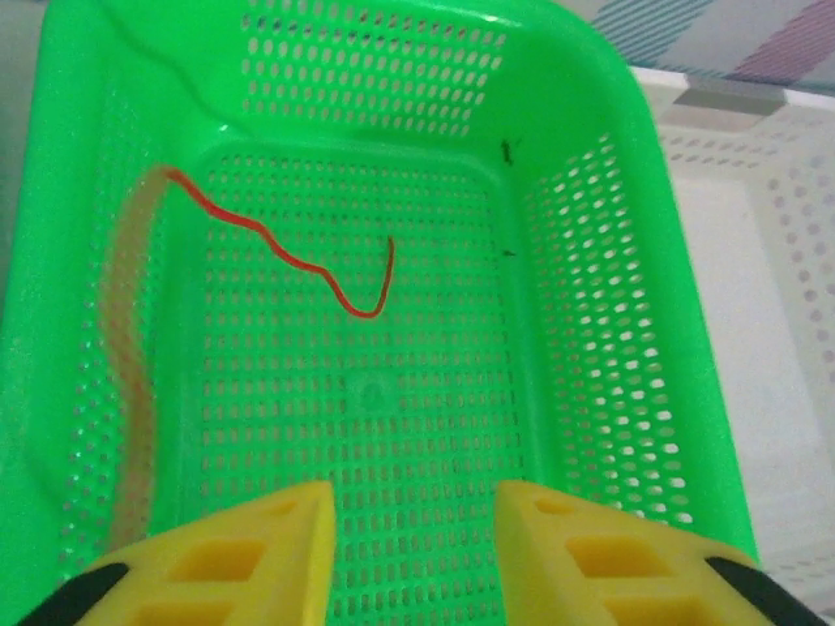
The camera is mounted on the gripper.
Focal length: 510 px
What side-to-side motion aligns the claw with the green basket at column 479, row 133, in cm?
4.3 cm to the right.
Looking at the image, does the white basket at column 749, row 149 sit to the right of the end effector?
Yes.
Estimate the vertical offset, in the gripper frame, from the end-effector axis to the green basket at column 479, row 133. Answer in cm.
3.4 cm up.
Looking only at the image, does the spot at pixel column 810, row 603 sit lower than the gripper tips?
Yes.
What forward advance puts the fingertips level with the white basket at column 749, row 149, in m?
0.311 m.
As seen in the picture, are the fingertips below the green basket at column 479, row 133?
Yes.
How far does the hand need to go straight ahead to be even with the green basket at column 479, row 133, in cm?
26.6 cm.
